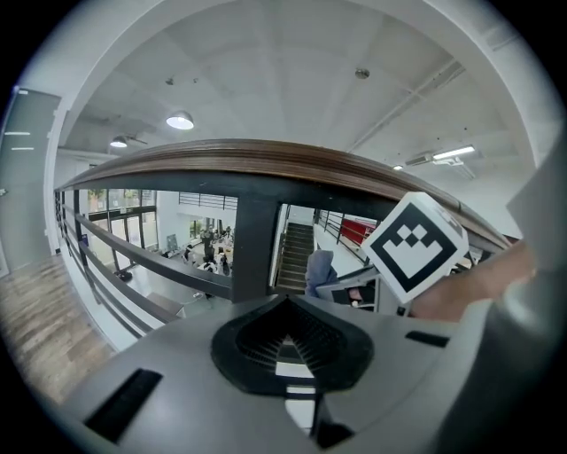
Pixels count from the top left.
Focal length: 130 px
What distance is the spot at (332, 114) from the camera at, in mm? 3164 mm
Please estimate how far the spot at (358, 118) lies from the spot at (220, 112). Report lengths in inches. 171 in
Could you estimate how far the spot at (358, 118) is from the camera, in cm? 297 cm
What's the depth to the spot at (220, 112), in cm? 331 cm
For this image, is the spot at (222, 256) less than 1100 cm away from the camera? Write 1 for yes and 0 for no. 1
